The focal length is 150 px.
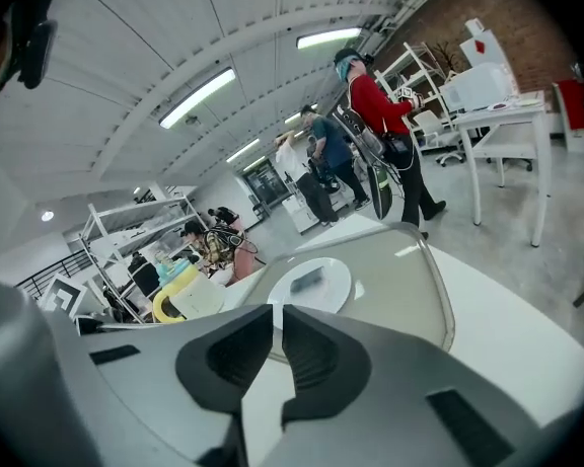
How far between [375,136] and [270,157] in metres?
4.85

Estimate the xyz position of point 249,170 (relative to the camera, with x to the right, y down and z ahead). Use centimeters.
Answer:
(-141.1, -213.9, 484.0)

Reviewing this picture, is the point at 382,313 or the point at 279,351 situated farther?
the point at 279,351

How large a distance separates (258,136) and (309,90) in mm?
2216

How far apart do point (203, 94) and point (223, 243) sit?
6.614 ft

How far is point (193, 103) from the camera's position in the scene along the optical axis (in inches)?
55.70

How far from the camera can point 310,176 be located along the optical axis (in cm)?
198.3

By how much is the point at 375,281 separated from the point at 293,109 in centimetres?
579.9

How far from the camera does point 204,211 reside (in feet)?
15.60

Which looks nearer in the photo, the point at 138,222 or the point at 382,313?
the point at 382,313

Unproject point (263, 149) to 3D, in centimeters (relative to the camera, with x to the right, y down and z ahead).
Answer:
(-96.8, -290.9, 480.8)

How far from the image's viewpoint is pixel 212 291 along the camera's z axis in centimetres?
36.1

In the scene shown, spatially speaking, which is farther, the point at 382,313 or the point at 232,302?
the point at 232,302

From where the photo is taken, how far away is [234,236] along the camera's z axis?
6.084ft

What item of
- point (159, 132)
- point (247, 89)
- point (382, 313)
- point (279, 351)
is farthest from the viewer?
point (247, 89)

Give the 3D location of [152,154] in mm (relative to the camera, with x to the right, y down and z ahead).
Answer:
(-2768, -1584, 2148)

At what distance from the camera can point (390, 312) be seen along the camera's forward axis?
15.0 centimetres

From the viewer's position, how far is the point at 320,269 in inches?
9.41

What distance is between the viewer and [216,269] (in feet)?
5.34

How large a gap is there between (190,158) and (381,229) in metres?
4.40

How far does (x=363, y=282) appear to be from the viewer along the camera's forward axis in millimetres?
211

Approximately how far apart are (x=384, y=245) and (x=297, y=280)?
6.35 inches

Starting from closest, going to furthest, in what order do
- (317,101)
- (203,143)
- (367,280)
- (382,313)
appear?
(382,313) → (367,280) → (203,143) → (317,101)
